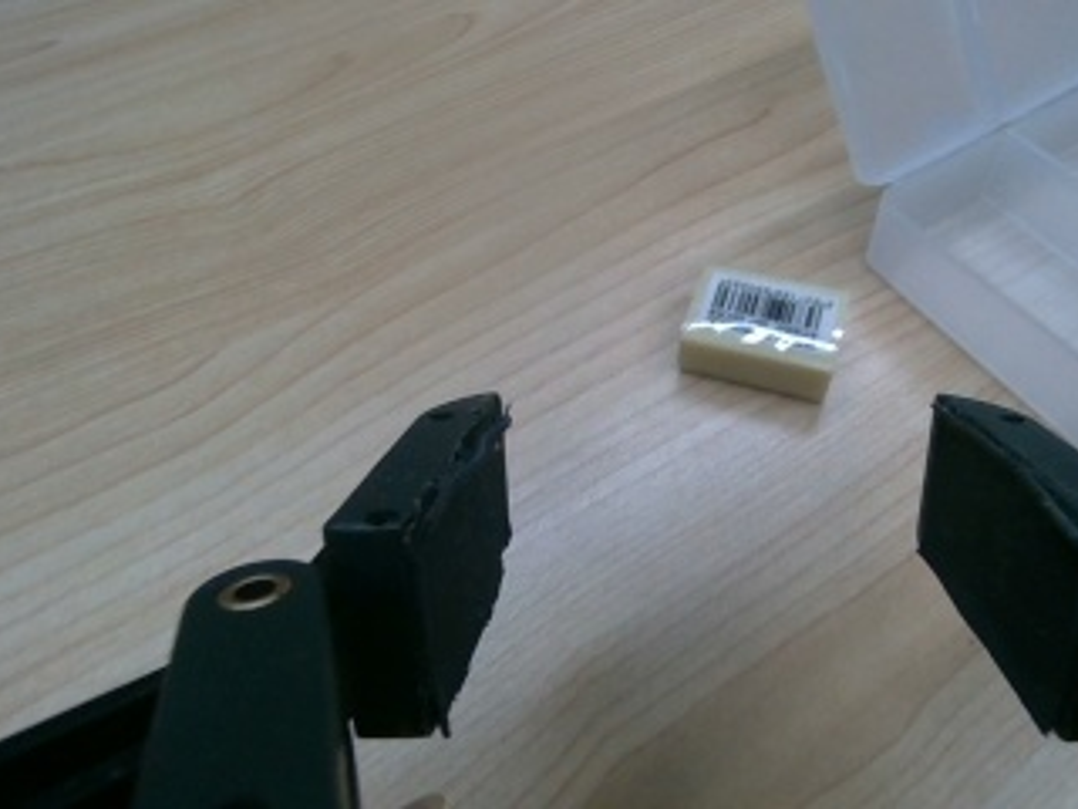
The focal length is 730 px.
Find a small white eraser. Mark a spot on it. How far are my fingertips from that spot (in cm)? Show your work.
Where the fingertips would meet: pixel (706, 453), depth: about 11.4 cm
Small white eraser: pixel (759, 335), depth: about 15.0 cm
Ahead = object depth - fingertip depth = 15.0 - 11.4 = 3.6 cm
Right of the fingertips: about 1.4 cm
Down from the fingertips: about -2.2 cm
Straight-line distance = sqrt(ahead^2 + right^2 + down^2) = sqrt(3.6^2 + 1.4^2 + (-2.2)^2) = 4.4 cm
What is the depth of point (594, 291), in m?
0.173
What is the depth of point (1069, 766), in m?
0.117
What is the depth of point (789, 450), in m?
0.149
